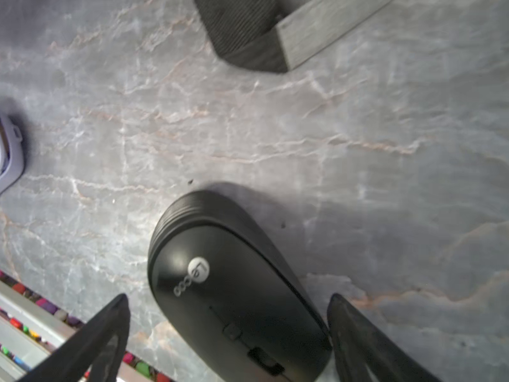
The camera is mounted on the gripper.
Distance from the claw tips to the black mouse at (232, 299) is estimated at 11 millimeters.
